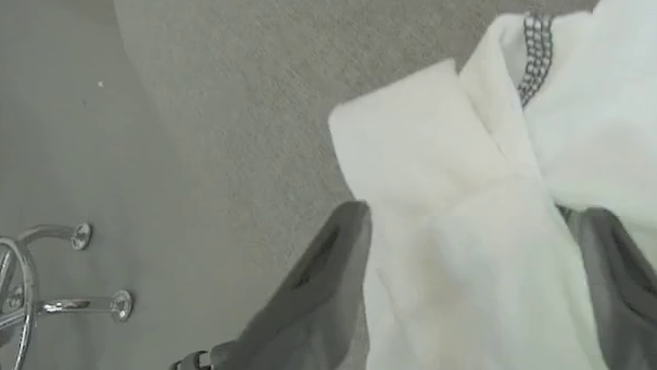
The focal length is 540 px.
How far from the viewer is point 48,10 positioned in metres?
1.509

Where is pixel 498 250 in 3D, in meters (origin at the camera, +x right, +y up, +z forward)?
(0.041, -0.016, 0.127)

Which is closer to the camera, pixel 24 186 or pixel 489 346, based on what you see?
pixel 489 346

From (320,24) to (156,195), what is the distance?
2.784 feet

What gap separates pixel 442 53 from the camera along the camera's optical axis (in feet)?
0.624

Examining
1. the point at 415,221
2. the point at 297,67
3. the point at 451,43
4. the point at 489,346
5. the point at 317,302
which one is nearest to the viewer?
the point at 317,302

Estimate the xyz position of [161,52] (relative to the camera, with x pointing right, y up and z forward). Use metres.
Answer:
(-0.093, 0.076, 0.331)

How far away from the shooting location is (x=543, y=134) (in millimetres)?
133

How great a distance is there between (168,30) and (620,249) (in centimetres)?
30.0

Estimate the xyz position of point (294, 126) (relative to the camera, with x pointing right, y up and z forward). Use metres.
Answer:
(-0.013, 0.025, 0.235)

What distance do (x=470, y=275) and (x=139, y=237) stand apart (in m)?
0.977

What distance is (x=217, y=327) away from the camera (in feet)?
2.891

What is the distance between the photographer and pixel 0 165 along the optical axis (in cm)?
145.7

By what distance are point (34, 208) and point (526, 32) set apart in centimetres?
134.7

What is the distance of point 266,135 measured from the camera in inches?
9.75

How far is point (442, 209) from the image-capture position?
0.461 ft

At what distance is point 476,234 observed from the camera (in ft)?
0.430

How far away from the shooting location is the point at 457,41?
0.612 ft

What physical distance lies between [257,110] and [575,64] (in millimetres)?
157

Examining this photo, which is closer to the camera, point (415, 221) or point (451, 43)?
point (415, 221)

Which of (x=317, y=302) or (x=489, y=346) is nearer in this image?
(x=317, y=302)

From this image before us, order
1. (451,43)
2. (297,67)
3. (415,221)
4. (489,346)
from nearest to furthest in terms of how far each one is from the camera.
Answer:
(489,346)
(415,221)
(451,43)
(297,67)

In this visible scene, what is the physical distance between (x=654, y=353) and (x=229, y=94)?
23.6cm
